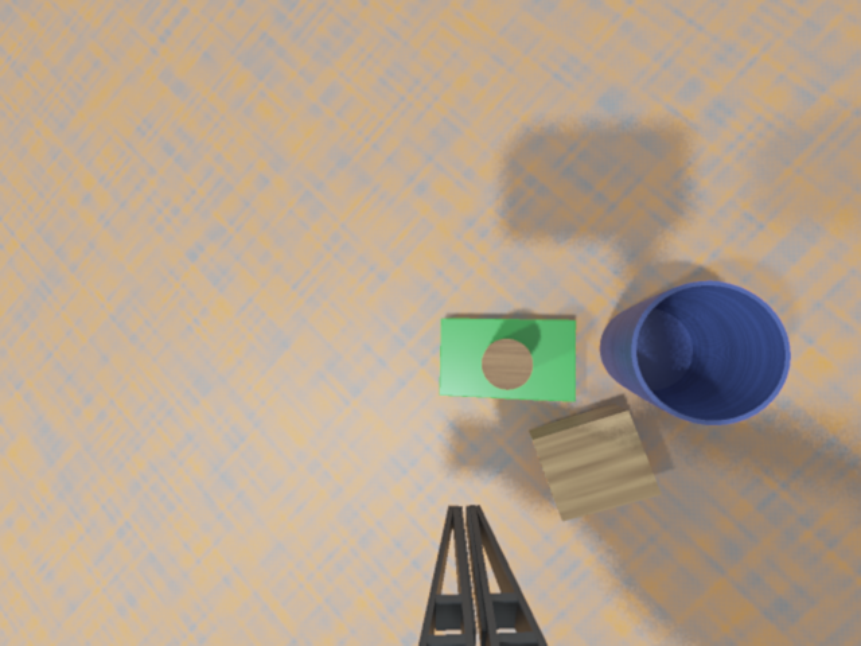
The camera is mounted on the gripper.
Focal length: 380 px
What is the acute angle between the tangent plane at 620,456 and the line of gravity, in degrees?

90 deg

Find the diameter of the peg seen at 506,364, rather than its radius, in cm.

1.8 cm

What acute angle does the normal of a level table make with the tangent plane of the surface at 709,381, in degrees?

4 deg

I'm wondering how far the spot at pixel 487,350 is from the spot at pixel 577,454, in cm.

6.6 cm

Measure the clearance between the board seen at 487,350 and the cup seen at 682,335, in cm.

1.2 cm

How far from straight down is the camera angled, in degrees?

10 deg

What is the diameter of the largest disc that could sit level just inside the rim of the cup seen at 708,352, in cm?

4.4 cm

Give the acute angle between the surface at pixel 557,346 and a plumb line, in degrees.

90 deg

